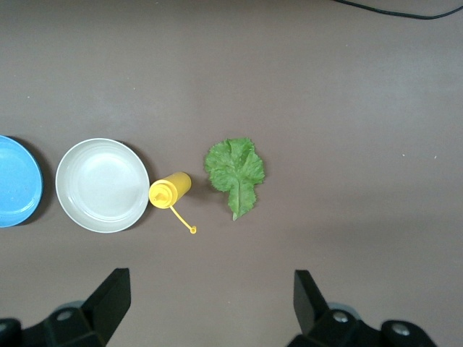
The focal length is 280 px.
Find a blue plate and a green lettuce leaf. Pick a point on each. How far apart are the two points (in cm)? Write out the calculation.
Blue plate: pixel (22, 183), depth ~ 58.9 cm
Green lettuce leaf: pixel (234, 166), depth ~ 56.9 cm
Gap across the image ~ 45.2 cm
Depth gap = 58.9 - 56.9 = 2.0 cm
Straight-line distance = sqrt(gap across the image**2 + depth gap**2) = sqrt(45.2**2 + 2.0**2) = 45.2 cm
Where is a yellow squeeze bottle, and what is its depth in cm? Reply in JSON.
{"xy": [166, 191], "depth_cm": 44.4}
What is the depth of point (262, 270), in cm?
61.4
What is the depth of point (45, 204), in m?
0.610
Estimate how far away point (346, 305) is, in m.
0.618
